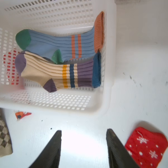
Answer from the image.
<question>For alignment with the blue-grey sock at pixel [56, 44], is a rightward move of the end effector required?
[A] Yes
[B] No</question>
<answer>B</answer>
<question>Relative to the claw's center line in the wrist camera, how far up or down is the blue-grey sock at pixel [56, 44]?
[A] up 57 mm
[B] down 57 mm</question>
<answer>A</answer>
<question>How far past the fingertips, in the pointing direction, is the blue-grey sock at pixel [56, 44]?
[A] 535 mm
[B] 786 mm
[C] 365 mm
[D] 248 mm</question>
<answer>D</answer>
